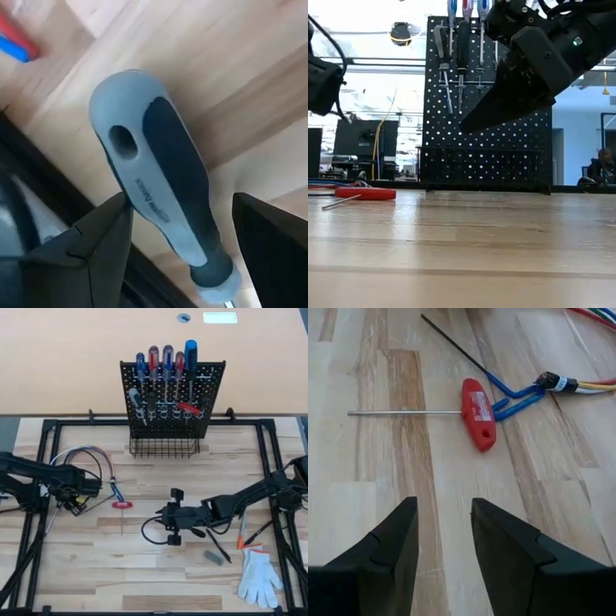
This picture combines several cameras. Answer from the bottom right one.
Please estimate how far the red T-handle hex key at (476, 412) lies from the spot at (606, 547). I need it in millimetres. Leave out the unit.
144

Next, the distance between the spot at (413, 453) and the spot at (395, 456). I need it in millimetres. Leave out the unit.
15

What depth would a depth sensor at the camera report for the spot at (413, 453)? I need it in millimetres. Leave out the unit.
221

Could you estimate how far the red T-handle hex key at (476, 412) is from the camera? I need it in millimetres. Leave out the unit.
243

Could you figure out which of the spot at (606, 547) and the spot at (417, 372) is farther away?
spot at (417, 372)

